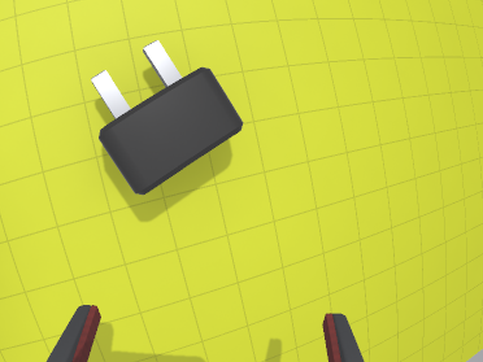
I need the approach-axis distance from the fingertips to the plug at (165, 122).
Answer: Looks like 43 millimetres.
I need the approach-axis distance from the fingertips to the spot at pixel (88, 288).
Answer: Looks like 24 millimetres.
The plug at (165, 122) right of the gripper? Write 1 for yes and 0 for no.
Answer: 0
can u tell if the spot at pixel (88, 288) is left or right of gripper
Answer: Left, I think.
